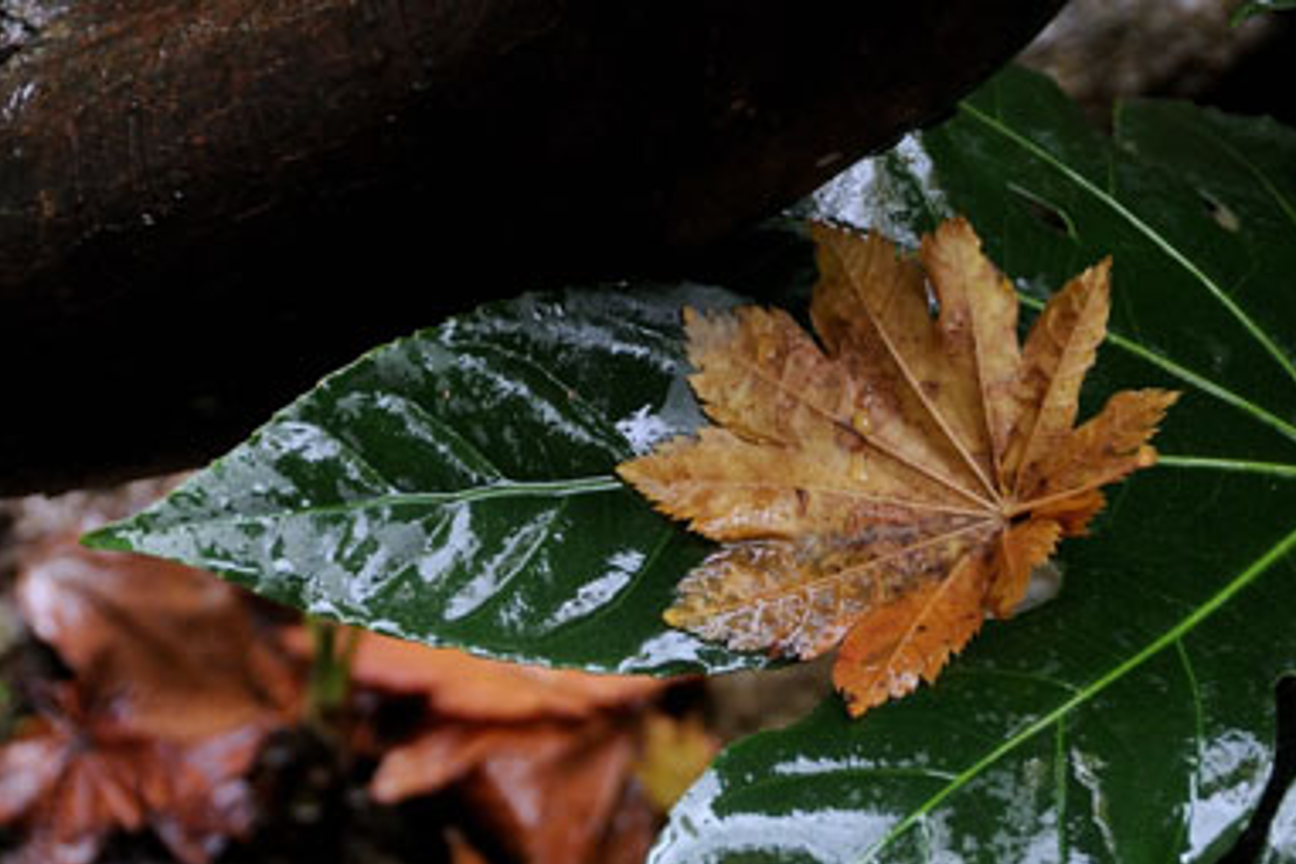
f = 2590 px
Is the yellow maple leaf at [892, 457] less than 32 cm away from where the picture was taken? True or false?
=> false
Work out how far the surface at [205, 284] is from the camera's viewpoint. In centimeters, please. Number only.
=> 40.5
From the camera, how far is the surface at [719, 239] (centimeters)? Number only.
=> 41.2
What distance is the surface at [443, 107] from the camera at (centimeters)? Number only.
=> 38.6
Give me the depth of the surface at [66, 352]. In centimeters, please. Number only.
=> 41.4
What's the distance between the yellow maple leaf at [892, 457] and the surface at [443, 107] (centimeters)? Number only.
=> 9.0
